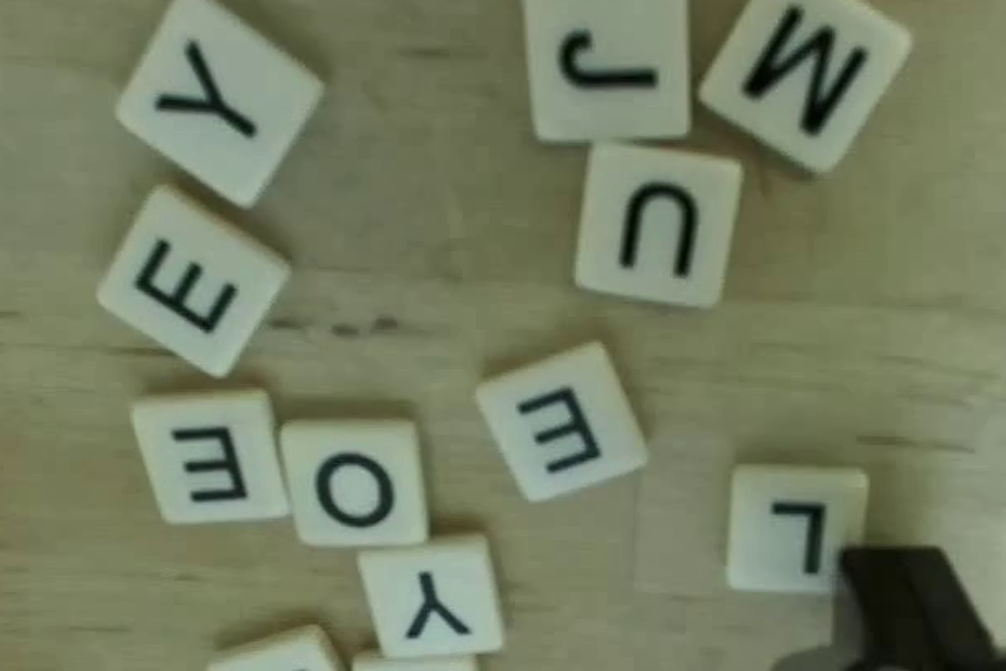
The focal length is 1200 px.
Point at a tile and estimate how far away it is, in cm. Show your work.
Position in the image: (801, 71)
Endpoints: (737, 22), (872, 107)
Span in the image = √((872 - 737)² + (107 - 22)²) = 160 px
Real span ≈ 1.8 cm
Distance = focal length × real span / span in the image = 1200 × 1.8 / 160 = 13.5 cm
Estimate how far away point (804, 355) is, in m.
0.16
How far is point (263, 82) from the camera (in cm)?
14.2
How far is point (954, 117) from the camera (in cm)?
14.6
